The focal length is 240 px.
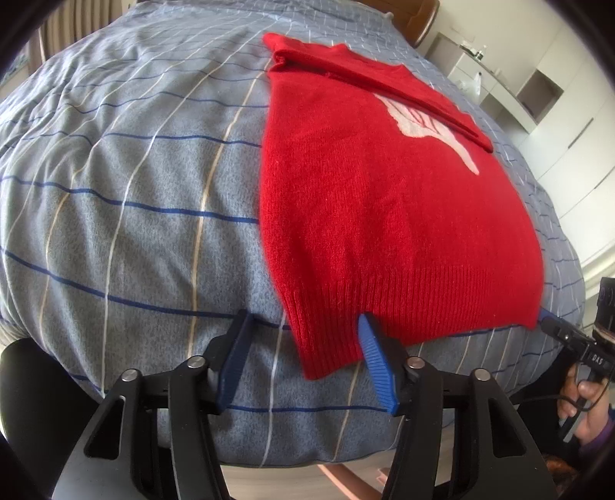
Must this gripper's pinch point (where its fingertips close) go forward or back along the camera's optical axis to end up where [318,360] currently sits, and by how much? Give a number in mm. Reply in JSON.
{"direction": "back", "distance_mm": 24}

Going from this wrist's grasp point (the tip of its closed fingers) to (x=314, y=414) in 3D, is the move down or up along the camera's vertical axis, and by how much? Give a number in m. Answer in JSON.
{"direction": "down", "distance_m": 0.053}

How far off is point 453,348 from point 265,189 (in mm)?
164

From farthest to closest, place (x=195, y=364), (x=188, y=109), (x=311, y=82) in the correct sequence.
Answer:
(x=311, y=82) → (x=188, y=109) → (x=195, y=364)

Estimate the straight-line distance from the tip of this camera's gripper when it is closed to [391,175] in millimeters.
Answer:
104

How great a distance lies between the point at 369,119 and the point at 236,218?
0.140 metres

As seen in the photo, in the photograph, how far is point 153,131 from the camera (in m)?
0.114

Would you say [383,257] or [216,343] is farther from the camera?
[383,257]

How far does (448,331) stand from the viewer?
12.8 cm

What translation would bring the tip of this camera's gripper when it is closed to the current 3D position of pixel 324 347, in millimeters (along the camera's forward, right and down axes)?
(-23, 10, 8)

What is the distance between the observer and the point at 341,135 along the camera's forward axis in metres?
0.143

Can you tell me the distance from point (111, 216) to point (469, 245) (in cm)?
22.3

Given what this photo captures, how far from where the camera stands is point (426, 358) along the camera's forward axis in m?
0.133

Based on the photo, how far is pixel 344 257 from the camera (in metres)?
0.113

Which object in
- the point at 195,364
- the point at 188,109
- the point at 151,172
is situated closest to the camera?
the point at 195,364

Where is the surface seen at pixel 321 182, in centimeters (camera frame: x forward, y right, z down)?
(12.3, 0.9, -4.0)

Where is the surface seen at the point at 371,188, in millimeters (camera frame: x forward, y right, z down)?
(131, 39, -39)

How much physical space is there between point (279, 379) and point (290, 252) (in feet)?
0.209

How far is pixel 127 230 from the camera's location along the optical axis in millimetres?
94

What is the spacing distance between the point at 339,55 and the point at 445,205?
320 mm

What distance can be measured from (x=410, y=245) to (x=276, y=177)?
0.269 ft

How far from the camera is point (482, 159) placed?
0.233 meters

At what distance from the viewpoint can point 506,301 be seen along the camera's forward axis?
144 millimetres

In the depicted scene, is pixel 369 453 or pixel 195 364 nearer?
pixel 195 364

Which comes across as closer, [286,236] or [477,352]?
[286,236]

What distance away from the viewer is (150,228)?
0.098 meters

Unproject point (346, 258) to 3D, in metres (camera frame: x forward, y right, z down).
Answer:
(0.113, 0.020, 0.001)
